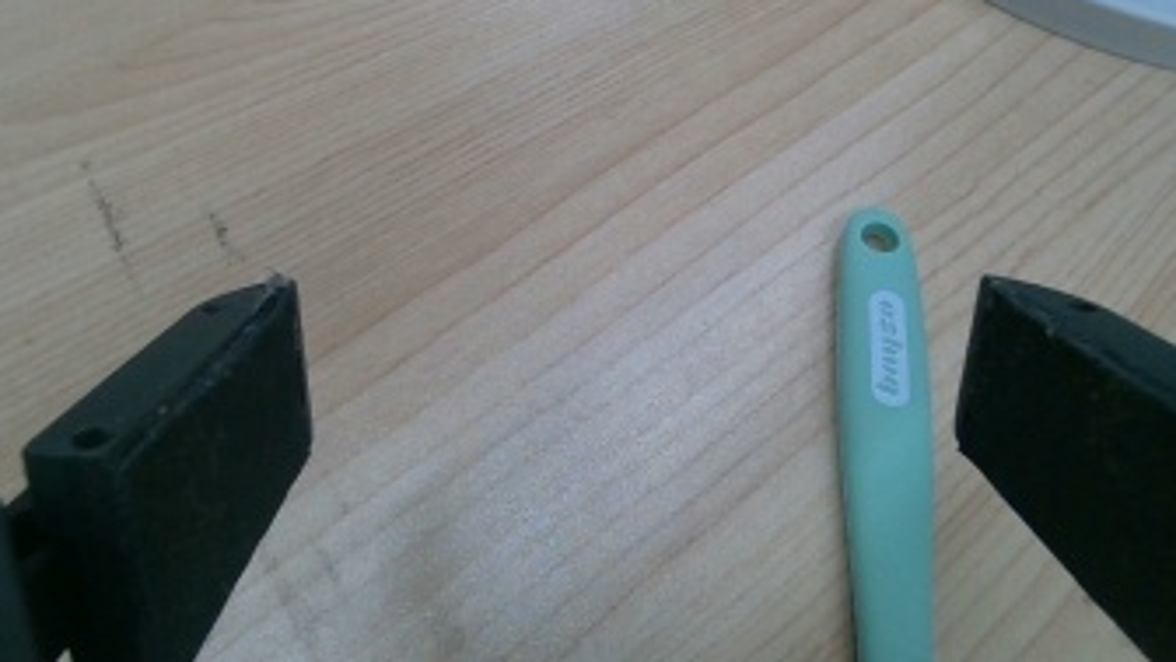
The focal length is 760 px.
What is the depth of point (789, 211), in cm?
17.5
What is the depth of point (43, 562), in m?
0.059
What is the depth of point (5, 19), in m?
0.209
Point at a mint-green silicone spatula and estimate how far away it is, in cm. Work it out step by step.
Pixel: (890, 443)
Opposite edges: (838, 448), (932, 448)
Apparent size = 932 − 838 = 94 px
Real size ≈ 1.7 cm
Depth = focal length × real size / apparent size = 760 × 1.7 / 94 = 13.7 cm
